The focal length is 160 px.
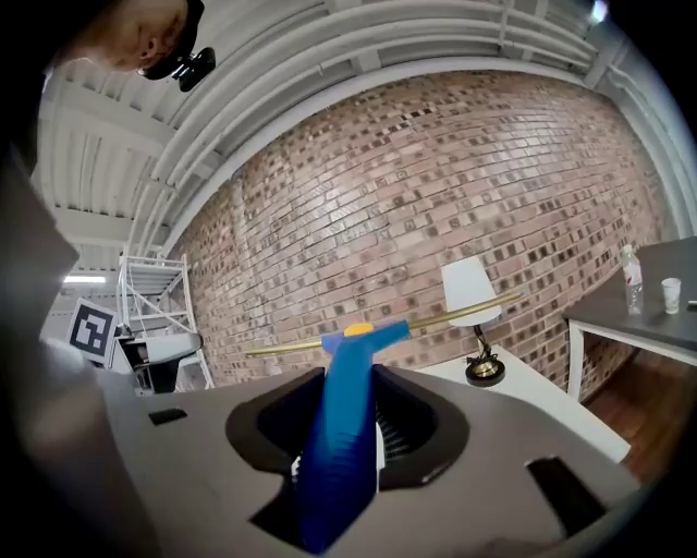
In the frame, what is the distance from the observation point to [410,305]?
0.641 metres

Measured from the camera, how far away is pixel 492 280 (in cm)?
54.0

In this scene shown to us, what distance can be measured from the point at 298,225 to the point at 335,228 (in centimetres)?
21.6

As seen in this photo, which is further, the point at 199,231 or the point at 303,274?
the point at 199,231

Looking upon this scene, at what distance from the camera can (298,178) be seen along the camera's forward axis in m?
0.834

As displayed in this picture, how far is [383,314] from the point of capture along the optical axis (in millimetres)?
672

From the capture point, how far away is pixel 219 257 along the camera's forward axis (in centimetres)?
103.6

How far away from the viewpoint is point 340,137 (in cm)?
76.8

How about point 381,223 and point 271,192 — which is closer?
point 381,223

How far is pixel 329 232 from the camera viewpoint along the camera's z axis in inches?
29.93

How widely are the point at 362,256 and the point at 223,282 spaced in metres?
1.012

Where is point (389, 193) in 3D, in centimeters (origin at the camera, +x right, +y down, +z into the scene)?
(17.9, -38.8, 68.0)

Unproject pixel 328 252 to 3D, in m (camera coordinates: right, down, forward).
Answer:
(-0.101, -0.127, 0.759)

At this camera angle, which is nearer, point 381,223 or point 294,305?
point 381,223

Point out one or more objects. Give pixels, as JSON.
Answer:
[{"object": "handle", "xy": [343, 437]}]

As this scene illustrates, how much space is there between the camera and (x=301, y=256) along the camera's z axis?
2.636 ft

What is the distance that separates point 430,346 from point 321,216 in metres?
0.773

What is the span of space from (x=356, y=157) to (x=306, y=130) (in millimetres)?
495
